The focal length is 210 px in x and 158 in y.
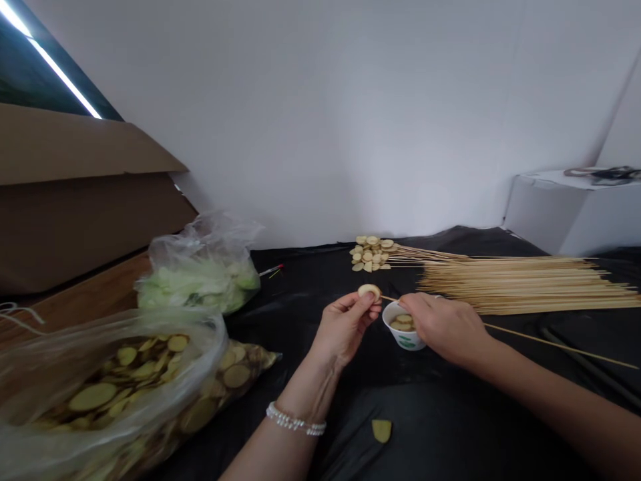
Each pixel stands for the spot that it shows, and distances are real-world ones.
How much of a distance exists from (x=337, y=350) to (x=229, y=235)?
0.375 metres

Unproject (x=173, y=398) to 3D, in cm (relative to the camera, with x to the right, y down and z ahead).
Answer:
(-14.2, 21.1, 24.4)

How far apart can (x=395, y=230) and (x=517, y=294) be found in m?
0.409

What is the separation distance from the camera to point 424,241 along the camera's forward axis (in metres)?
0.597

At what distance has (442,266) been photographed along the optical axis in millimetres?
457

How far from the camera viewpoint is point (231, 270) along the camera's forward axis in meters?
0.538

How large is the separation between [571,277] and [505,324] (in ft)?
0.668

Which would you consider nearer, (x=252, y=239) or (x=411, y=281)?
(x=411, y=281)

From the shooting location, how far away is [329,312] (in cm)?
29.3

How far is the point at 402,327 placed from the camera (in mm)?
291

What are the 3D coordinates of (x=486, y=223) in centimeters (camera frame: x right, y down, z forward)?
(54.4, -7.3, 58.6)

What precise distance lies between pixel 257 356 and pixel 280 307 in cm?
14.9

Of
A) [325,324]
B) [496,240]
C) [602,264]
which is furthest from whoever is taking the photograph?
[496,240]

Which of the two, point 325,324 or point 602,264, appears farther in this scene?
point 602,264

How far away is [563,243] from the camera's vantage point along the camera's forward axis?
35.9 cm

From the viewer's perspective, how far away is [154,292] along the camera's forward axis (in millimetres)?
437

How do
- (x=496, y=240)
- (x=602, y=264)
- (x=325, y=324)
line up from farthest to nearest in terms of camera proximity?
1. (x=496, y=240)
2. (x=602, y=264)
3. (x=325, y=324)

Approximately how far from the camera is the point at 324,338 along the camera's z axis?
25.8 cm

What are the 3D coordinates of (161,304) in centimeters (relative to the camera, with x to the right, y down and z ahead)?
(-25.6, 14.2, 41.7)

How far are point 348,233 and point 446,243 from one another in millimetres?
316

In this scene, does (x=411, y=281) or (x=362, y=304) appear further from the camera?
(x=411, y=281)

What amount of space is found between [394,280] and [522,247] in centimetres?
37.2

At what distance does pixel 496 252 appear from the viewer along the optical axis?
45.1 centimetres
